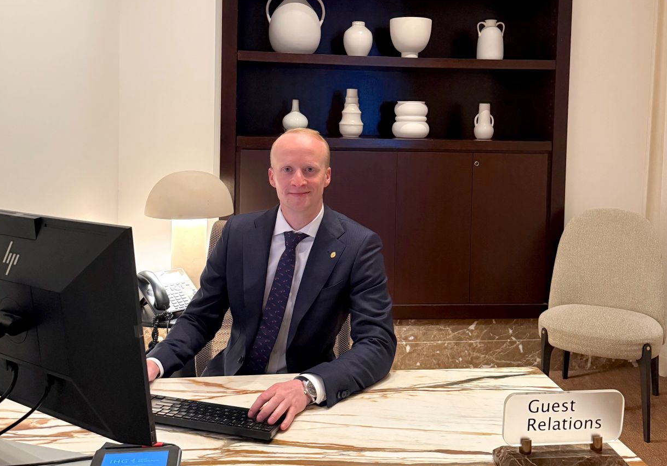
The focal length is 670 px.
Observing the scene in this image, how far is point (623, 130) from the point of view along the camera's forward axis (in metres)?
3.87

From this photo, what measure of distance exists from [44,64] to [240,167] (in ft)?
4.30

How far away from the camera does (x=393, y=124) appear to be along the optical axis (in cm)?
391

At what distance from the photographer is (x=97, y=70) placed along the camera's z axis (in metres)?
3.11

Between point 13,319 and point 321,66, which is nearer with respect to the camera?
point 13,319

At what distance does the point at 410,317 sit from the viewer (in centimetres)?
380

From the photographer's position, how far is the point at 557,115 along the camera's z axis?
12.3ft

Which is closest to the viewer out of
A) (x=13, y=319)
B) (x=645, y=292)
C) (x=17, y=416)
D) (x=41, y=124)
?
(x=13, y=319)

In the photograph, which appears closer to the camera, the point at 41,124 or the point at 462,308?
the point at 41,124

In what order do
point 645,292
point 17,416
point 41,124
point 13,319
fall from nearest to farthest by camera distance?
point 13,319, point 17,416, point 41,124, point 645,292

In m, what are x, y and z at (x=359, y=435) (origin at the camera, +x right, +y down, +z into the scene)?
(0.05, 0.39, 1.30)

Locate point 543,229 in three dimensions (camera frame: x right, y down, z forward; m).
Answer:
(1.20, -0.02, 3.81)

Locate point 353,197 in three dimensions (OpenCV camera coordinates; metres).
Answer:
(0.11, -0.19, 3.70)

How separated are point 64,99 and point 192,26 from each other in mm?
979

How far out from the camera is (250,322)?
1.95 m

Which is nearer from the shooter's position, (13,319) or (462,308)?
(13,319)

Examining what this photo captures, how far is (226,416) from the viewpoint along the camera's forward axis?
1.34 metres

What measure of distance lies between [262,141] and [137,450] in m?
2.63

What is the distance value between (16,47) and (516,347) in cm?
299

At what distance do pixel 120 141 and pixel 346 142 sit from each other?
118 centimetres

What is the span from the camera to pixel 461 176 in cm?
373

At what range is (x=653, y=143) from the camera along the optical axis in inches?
151

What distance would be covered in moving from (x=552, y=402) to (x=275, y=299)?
94cm
